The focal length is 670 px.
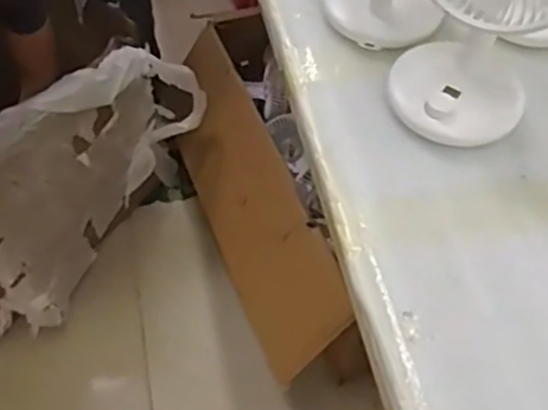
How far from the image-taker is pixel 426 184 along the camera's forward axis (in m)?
0.520

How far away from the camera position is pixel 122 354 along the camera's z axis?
48.12 inches

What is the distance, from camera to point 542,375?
17.74 inches

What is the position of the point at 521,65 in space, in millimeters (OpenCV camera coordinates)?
(213, -120, 587)

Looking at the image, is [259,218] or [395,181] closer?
[395,181]

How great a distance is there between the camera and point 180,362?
122.3 centimetres

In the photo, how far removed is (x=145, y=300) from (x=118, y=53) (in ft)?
1.635

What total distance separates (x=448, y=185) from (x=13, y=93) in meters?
0.749

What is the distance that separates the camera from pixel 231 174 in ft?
4.127

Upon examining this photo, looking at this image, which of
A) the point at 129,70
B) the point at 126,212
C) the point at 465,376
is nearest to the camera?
the point at 465,376

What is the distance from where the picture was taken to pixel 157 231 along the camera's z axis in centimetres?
141.5

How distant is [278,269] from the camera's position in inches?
44.92

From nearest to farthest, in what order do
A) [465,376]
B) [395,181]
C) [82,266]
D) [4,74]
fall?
[465,376] < [395,181] < [4,74] < [82,266]

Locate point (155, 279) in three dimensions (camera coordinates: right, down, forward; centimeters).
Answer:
(-24.2, 15.2, 135.4)

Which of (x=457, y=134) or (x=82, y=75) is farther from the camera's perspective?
(x=82, y=75)

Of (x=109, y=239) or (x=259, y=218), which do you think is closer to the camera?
(x=259, y=218)

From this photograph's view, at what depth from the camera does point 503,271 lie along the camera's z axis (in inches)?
19.14

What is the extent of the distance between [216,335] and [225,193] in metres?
0.272

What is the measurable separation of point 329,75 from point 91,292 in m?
0.861

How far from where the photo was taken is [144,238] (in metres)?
1.398

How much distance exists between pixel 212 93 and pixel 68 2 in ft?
0.987

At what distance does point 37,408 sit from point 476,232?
0.953 meters

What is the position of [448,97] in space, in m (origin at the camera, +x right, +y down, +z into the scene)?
(0.142, -0.087, 0.551)
